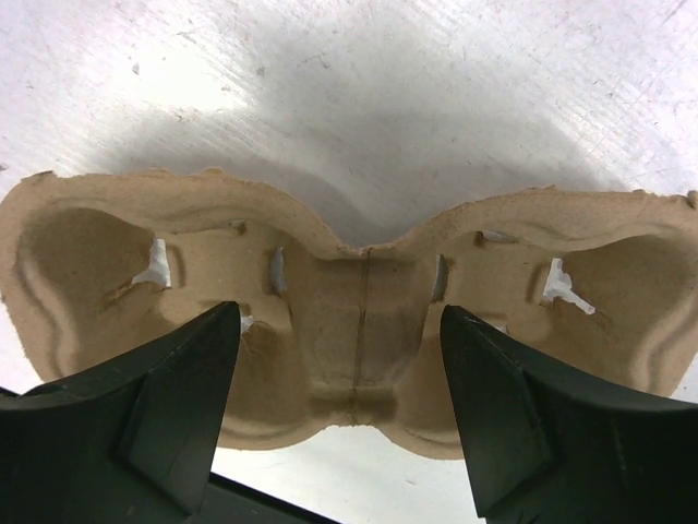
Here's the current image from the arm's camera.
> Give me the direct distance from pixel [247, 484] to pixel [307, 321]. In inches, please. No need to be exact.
It's about 6 inches.
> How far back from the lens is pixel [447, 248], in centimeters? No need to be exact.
It's about 16 centimeters away.
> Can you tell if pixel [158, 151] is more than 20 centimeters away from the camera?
No.
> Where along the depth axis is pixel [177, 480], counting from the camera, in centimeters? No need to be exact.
It's about 10 centimeters away.
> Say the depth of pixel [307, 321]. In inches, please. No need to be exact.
The depth is 5 inches.
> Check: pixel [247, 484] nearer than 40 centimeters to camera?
Yes.
